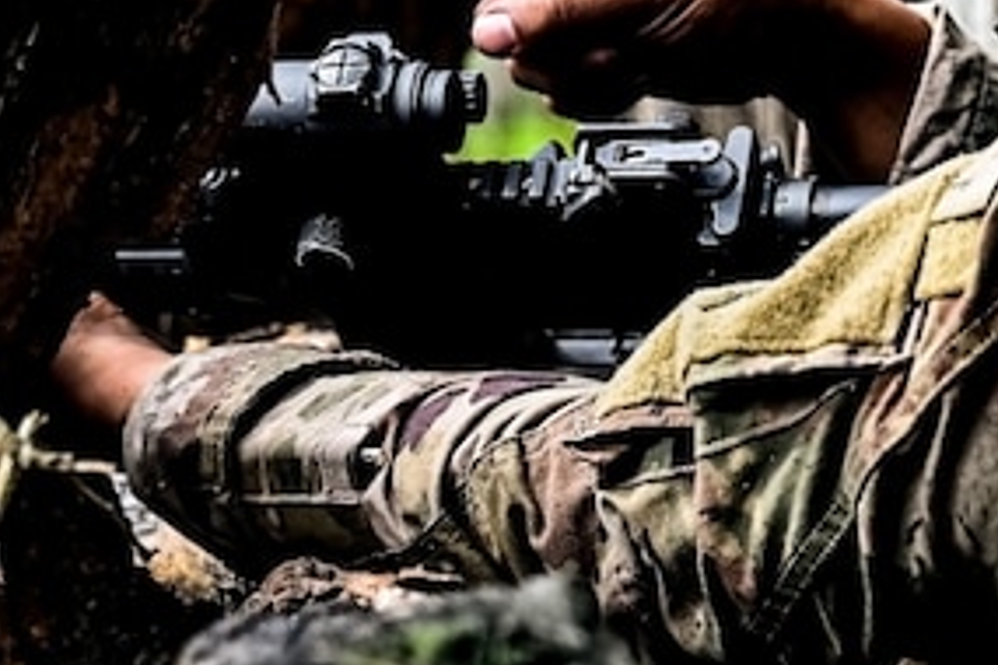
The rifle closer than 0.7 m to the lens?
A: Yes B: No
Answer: B
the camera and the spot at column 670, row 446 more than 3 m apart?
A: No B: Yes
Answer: A
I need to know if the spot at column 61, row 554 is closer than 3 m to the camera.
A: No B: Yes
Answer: B
